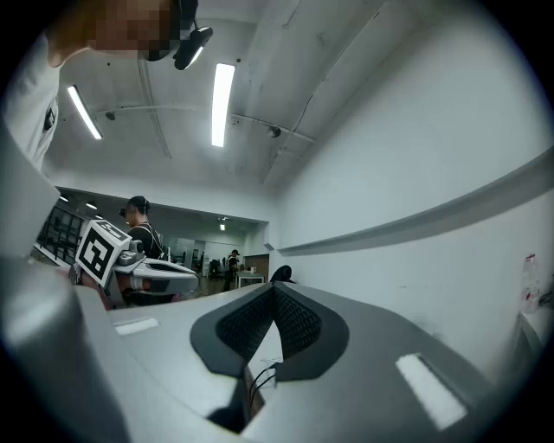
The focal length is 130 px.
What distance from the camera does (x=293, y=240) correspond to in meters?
2.253

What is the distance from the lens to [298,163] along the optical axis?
2514 millimetres

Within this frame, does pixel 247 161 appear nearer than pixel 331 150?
No

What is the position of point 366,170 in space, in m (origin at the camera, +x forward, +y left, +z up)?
(1.049, -0.847, 0.468)

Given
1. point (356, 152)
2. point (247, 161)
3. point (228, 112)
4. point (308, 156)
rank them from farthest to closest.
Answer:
point (247, 161), point (308, 156), point (228, 112), point (356, 152)

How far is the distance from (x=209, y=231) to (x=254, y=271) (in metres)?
2.570

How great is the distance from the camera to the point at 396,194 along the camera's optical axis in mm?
769

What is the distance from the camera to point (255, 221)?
3.220 metres

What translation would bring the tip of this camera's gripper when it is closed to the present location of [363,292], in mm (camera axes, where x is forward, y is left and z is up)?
(919, -847, -656)

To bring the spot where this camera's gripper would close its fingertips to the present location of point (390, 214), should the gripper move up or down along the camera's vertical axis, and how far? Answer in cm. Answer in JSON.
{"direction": "up", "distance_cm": 9.1}

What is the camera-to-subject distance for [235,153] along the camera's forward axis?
255.1 centimetres

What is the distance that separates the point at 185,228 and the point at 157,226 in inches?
49.34

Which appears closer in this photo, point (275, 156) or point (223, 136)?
point (223, 136)

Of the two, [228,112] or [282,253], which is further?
[282,253]

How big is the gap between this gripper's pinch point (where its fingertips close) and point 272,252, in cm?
321.3

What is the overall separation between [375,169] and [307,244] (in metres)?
1.358

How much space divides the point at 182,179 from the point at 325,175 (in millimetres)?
3125

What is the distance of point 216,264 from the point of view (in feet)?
16.904

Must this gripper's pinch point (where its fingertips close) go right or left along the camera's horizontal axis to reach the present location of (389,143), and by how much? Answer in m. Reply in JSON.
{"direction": "right", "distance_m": 0.965}

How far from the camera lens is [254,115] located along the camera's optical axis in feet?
5.510

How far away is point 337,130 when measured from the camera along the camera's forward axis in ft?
4.811

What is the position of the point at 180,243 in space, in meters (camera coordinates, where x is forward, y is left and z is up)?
(4.735, 4.130, -1.042)

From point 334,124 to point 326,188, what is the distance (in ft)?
3.194

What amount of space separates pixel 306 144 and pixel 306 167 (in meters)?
0.443

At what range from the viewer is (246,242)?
564.1 centimetres

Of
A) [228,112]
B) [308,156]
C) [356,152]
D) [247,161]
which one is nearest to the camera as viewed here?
[356,152]

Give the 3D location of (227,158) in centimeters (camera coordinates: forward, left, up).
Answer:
(271.6, 115.2, 138.9)
